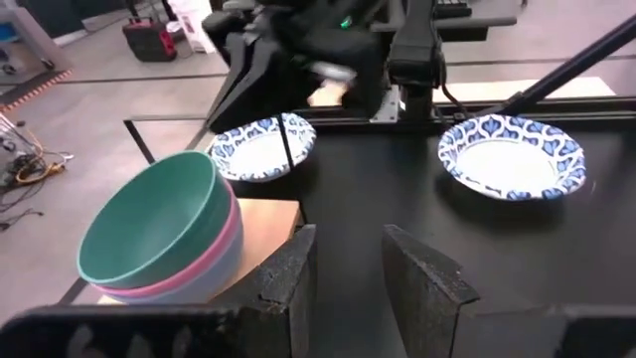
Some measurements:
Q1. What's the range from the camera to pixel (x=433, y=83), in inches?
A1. 19.9 in from the camera.

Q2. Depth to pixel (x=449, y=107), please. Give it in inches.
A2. Pixel (x=449, y=107) sits about 23.3 in away.

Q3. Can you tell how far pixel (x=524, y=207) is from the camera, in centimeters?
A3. That's 42.5 cm.

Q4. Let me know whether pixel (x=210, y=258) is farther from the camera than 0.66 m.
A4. no

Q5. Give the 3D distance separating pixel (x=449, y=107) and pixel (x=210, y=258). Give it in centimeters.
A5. About 50.1 cm, straight-line.

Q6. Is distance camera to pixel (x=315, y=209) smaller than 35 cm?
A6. no

